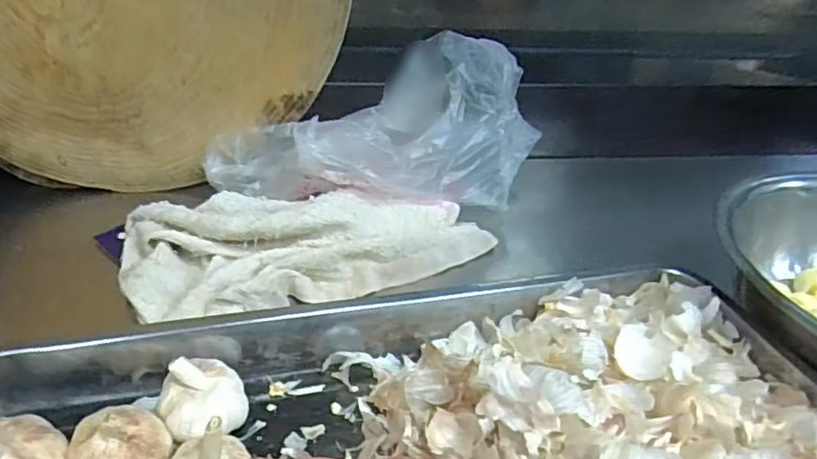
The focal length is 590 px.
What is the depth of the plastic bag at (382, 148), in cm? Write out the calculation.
Endpoints: (217, 141), (528, 156)
Real span ~ 31.4 cm
Span in the image = sqrt((528 - 217)**2 + (156 - 141)**2) = 311 px
Distance = focal length * real span / span in the image = 590 * 31.4 / 311 = 59.6 cm
